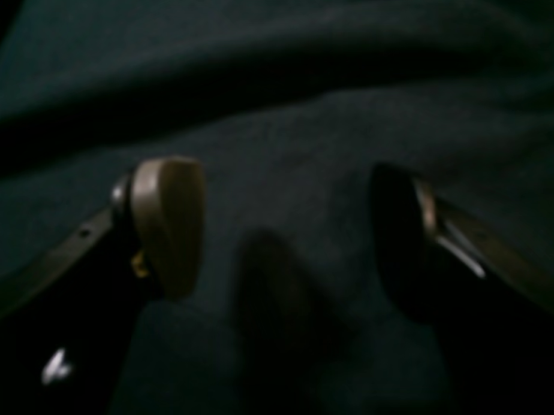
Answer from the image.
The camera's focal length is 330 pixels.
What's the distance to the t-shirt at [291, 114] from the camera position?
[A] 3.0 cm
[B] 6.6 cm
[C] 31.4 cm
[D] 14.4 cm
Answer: D
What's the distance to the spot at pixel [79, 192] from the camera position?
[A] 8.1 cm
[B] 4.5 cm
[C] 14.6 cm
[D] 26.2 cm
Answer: C
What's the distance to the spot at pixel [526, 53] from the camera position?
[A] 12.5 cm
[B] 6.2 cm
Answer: A
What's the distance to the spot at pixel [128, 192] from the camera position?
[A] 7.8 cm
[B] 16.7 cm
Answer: A
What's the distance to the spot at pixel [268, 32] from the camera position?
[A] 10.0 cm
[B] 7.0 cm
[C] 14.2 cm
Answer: C
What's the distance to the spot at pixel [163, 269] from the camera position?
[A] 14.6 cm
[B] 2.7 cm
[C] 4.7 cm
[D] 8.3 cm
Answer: D
